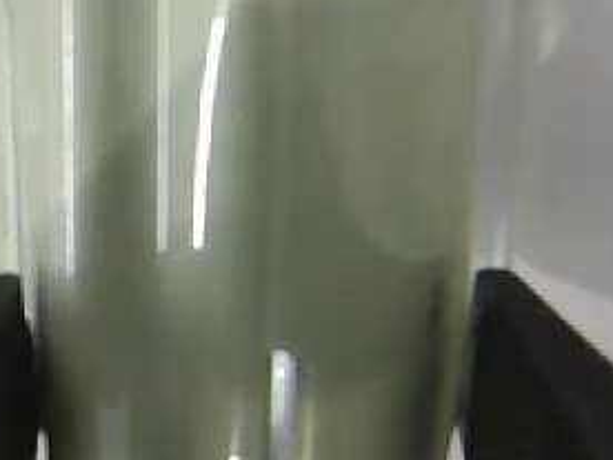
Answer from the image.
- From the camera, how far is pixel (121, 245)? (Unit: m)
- 0.103 m.
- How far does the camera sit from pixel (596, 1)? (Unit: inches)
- 5.3 in.
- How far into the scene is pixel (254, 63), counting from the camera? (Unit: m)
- 0.090 m.
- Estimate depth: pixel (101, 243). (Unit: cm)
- 10.4 cm.
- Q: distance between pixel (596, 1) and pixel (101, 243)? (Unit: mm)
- 69 mm.
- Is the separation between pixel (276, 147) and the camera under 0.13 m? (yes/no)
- Yes.
